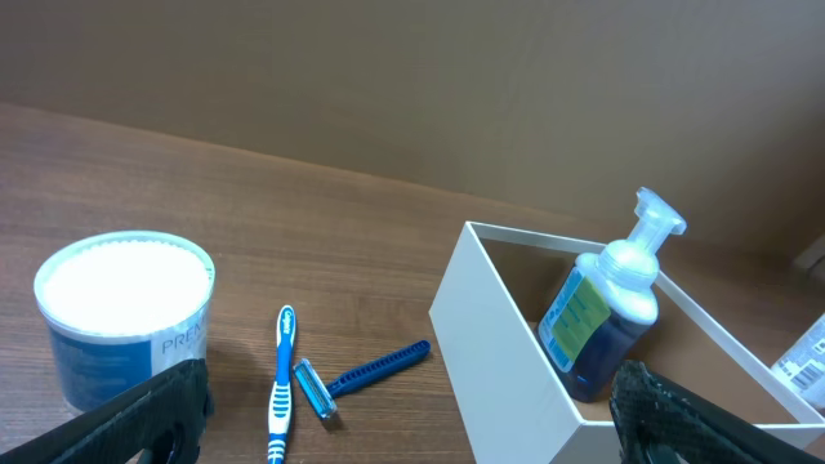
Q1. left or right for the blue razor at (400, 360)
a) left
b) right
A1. a) left

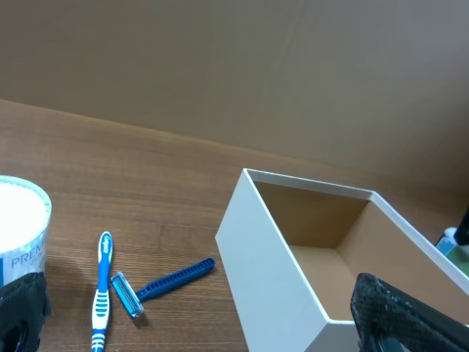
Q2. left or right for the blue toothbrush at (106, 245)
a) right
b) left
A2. b) left

